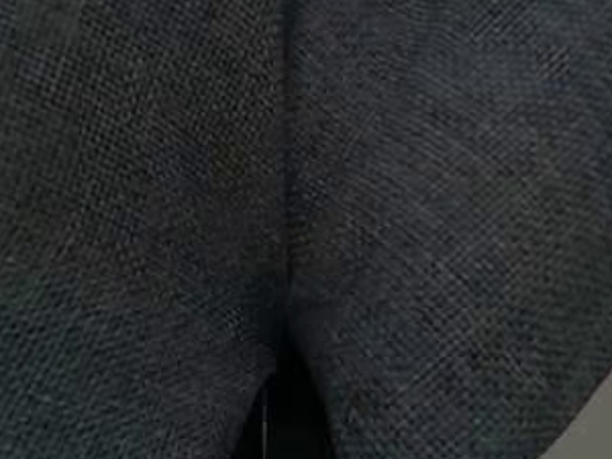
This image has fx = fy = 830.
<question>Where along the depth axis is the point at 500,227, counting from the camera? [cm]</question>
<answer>Approximately 7.9 cm</answer>
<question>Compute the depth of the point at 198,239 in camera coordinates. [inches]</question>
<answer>Approximately 3.5 in</answer>
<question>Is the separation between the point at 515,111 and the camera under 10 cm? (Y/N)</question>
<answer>Y</answer>
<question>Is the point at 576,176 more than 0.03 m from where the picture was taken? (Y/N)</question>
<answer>Y</answer>
